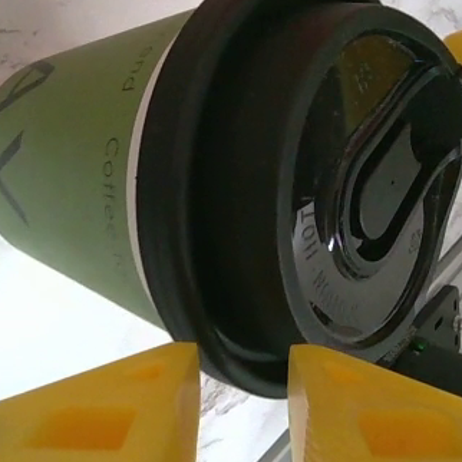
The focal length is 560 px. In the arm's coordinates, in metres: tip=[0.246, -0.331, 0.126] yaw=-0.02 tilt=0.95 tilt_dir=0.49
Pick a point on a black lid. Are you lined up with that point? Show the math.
Black lid: pixel (310, 217)
Where the gripper would land if lowered straight down: (235, 368)
Error right in the image: about 0.011 m
Error up in the image: about 0.026 m
Image right, in the arm's axes = (cos(yaw), sin(yaw)) = (cos(-0.02), sin(-0.02)) = (1.000, -0.020)
Image up, in the arm's axes = (-sin(yaw), cos(yaw)) = (0.020, 1.000)
Move = error right * image right + error up * image up = 0.011 * (1.000, -0.020) + 0.026 * (0.020, 1.000) = (0.012, 0.026) m
New position = tip + move = (0.246, -0.331) + (0.012, 0.026) = (0.258, -0.305) m
Distance to move = sqrt(0.012^2 + 0.026^2) = 0.029 m
Lined up (within 0.02 m)? 0.029 >= 0.02, so no
